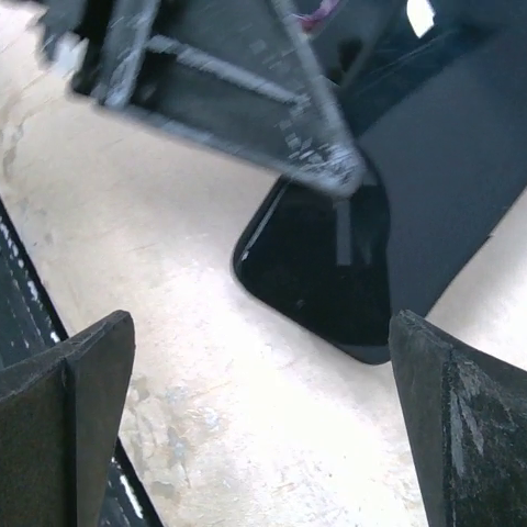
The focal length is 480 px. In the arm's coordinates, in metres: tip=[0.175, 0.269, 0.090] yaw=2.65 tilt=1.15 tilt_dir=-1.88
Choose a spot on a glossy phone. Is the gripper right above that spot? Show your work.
Glossy phone: pixel (309, 273)
Where the gripper would land: (296, 329)
Error right in the picture ~ 0.008 m
Error up in the picture ~ 0.019 m
Picture right, in the arm's axes = (cos(yaw), sin(yaw)) = (cos(2.65), sin(2.65)) = (-0.882, 0.472)
Picture up, in the arm's axes = (-sin(yaw), cos(yaw)) = (-0.472, -0.882)
Move = error right * picture right + error up * picture up = 0.008 * (-0.882, 0.472) + 0.019 * (-0.472, -0.882) = (-0.016, -0.013) m
Target = tip + move = (0.175, 0.269) + (-0.016, -0.013) = (0.159, 0.256) m
Distance to move = sqrt((-0.016)**2 + (-0.013)**2) = 0.021 m
Lined up (within 0.02 m)? 0.021 >= 0.02, so no
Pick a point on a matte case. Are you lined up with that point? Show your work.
Matte case: pixel (474, 143)
Where the gripper would land: (296, 329)
Error right in the picture ~ 0.067 m
Error up in the picture ~ 0.059 m
Picture right, in the arm's axes = (cos(yaw), sin(yaw)) = (cos(2.65), sin(2.65)) = (-0.882, 0.472)
Picture up, in the arm's axes = (-sin(yaw), cos(yaw)) = (-0.472, -0.882)
Move = error right * picture right + error up * picture up = 0.067 * (-0.882, 0.472) + 0.059 * (-0.472, -0.882) = (-0.087, -0.020) m
Target = tip + move = (0.175, 0.269) + (-0.087, -0.020) = (0.088, 0.249) m
Distance to move = sqrt((-0.087)**2 + (-0.020)**2) = 0.089 m
Lined up (within 0.02 m)? 0.089 >= 0.02, so no
